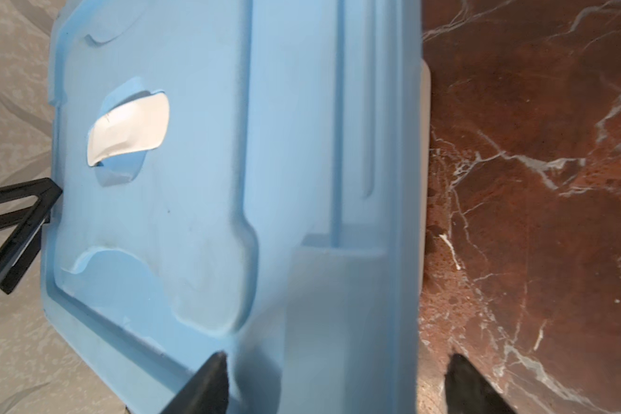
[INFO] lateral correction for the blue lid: left
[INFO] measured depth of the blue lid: 11.1 cm
